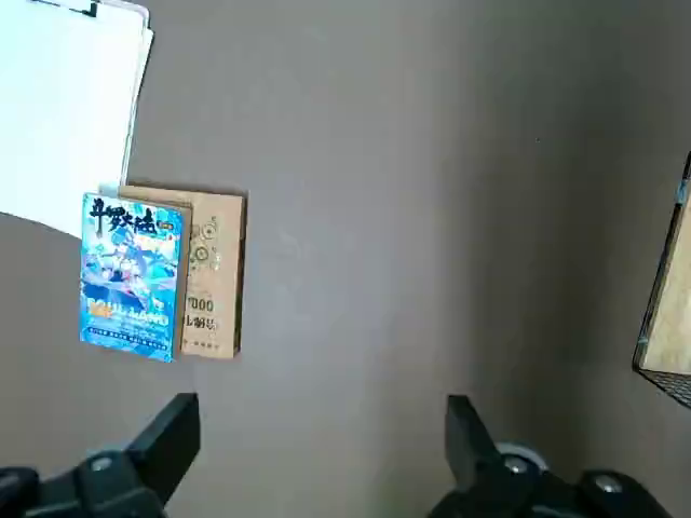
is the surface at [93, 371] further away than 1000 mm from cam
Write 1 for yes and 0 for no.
0
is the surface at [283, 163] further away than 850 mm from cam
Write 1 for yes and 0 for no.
0
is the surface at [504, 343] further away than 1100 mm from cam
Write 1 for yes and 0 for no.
0
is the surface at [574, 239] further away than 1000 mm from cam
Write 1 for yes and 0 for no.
0
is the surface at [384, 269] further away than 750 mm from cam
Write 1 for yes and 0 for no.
0
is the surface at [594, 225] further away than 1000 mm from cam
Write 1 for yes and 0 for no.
0
